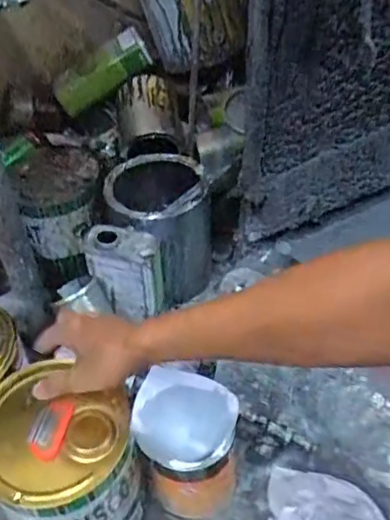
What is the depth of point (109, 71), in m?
0.957
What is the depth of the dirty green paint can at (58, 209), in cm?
96.2
